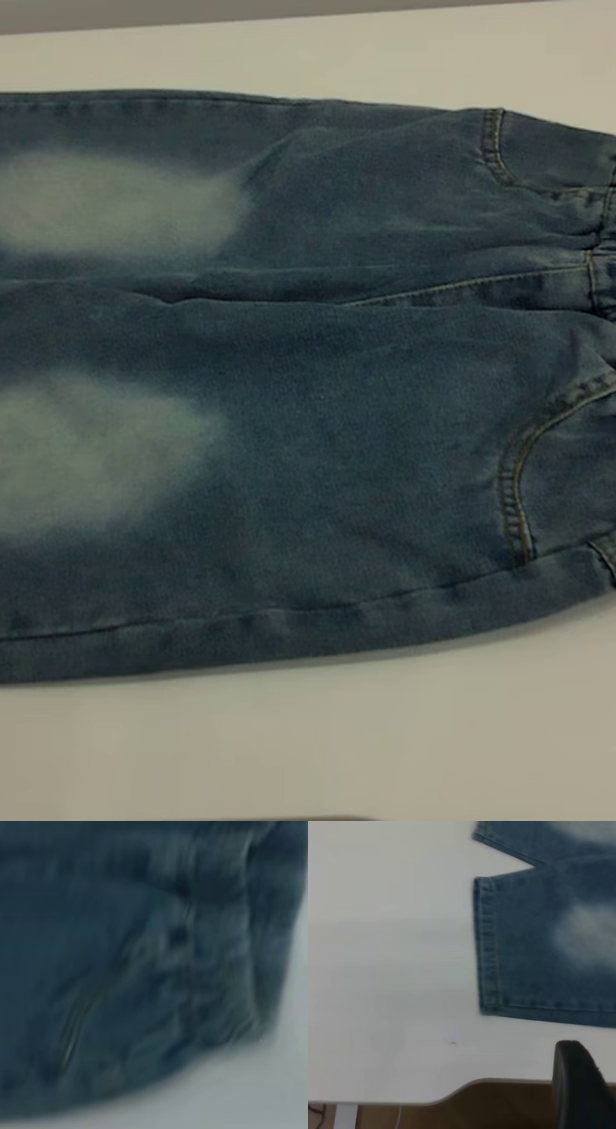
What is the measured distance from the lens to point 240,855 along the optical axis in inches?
19.50

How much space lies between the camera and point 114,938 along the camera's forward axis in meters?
0.487

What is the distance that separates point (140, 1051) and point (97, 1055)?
2.6 cm

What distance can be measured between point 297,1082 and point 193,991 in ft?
0.268

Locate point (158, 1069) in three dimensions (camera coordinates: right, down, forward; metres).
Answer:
(0.002, 0.053, 0.432)

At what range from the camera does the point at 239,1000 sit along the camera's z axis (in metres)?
0.438

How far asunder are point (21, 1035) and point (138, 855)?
0.141 meters

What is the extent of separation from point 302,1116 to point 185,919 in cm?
14.4

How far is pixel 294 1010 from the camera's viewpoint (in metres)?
0.449

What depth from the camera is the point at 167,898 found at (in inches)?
19.32

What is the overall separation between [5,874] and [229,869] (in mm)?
153

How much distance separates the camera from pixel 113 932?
0.490 m

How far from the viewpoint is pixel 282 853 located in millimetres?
499

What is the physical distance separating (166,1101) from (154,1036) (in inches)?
1.52

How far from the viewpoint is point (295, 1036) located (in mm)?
440

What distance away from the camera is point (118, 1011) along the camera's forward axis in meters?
0.460

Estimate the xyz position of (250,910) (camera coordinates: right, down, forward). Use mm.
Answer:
(61, -40, 480)

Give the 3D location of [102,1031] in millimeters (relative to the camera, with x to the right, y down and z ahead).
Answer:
(-31, 34, 455)
